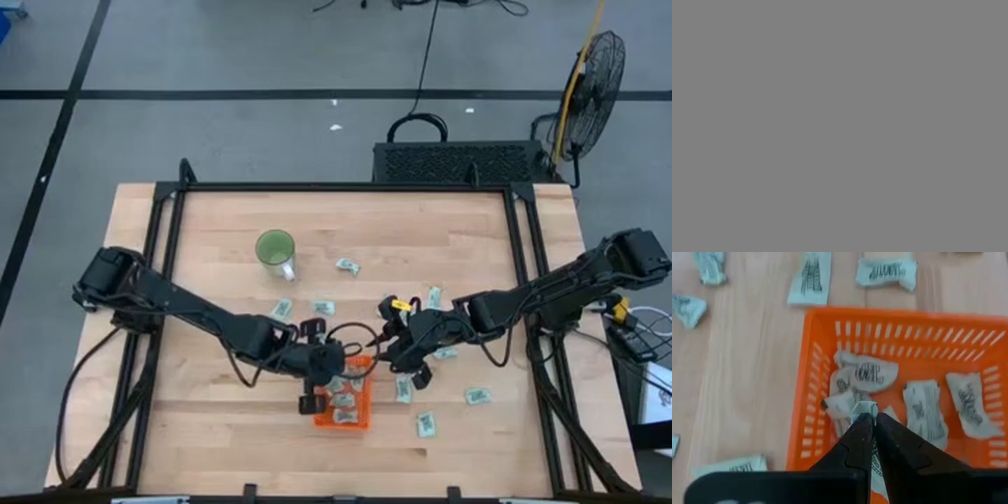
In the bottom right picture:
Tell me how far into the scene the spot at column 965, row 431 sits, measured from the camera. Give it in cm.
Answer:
15.0 centimeters.
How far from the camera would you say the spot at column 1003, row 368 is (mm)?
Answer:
159 millimeters.
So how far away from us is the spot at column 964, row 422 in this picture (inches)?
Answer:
6.2 inches.
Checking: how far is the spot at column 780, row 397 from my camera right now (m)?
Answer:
0.190 meters.
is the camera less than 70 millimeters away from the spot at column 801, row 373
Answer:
Nope.
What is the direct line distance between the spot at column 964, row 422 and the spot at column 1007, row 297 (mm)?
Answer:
136 millimeters.
